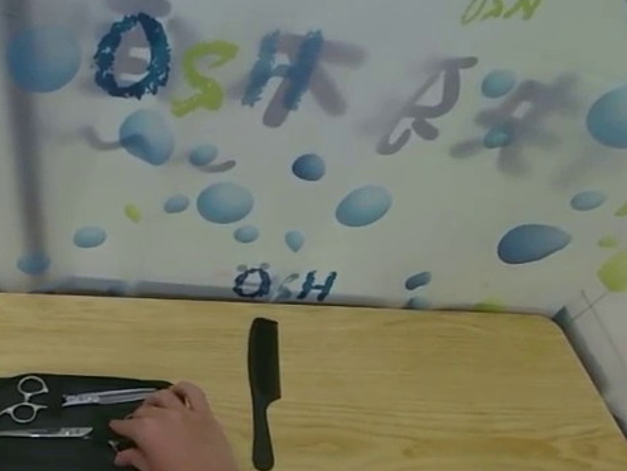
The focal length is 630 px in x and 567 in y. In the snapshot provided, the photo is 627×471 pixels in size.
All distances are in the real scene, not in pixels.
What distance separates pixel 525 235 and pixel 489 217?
46mm

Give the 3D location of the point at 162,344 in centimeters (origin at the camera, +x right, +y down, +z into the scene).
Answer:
(-16.5, 13.3, 67.2)

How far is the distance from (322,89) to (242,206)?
163mm

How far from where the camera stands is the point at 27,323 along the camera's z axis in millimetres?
643

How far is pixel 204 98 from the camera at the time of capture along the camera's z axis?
0.540 meters

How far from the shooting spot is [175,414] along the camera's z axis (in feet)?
1.722

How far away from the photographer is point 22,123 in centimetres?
51.2

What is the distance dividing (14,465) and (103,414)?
0.327 feet

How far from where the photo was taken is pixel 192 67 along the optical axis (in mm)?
514

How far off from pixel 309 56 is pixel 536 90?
21.1cm

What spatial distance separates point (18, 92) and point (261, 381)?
16.11 inches

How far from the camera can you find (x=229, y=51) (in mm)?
522

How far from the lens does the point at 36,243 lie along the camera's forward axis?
62.9cm

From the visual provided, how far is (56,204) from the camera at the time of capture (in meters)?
0.603

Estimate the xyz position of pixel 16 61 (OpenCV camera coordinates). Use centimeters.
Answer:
(-23.4, -15.7, 46.7)

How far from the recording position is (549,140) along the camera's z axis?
670 mm

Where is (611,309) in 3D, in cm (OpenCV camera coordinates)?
(32.8, 9.5, 82.4)
